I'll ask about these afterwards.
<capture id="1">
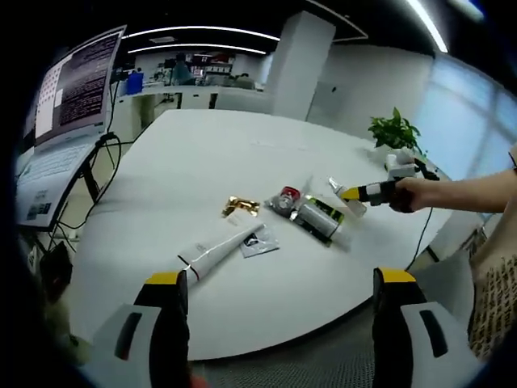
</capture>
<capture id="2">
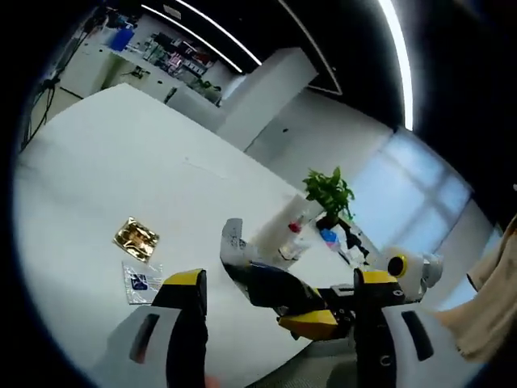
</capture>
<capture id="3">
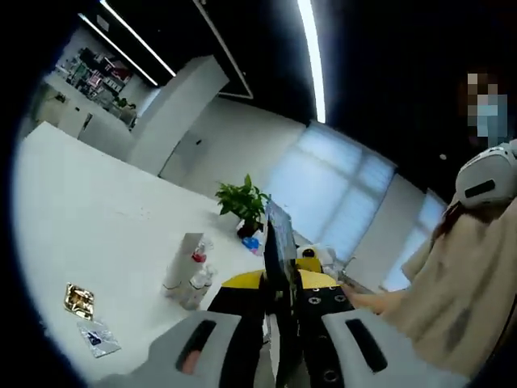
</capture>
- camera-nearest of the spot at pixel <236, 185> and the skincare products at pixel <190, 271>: The skincare products at pixel <190, 271>.
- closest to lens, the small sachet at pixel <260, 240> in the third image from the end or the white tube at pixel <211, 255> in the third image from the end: The white tube.
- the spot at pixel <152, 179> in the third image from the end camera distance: 32 centimetres.
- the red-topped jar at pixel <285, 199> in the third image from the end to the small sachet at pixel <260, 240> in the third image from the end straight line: 10 centimetres.
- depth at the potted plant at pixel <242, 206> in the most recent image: 102 centimetres.
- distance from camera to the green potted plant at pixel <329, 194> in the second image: 99 centimetres.
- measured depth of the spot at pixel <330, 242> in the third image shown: 222 centimetres.
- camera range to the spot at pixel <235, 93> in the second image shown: 252 centimetres.
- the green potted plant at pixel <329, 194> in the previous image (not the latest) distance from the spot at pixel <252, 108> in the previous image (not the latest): 223 centimetres.
